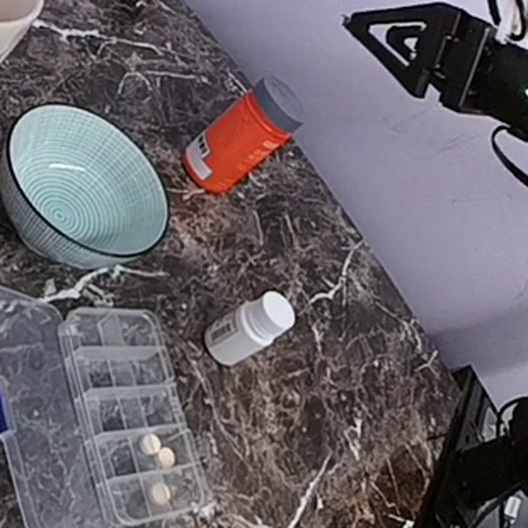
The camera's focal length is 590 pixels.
With the camera turning leftward, would whatever is at the centre of the current view leave the shot earlier or later than the pale green bowl @ (82,195)?
A) later
B) earlier
B) earlier
Between the pale green bowl @ (82,195) and the image centre, which has the larger pixel x-coordinate, the centre or the object?
A) the centre
B) the object
A) the centre
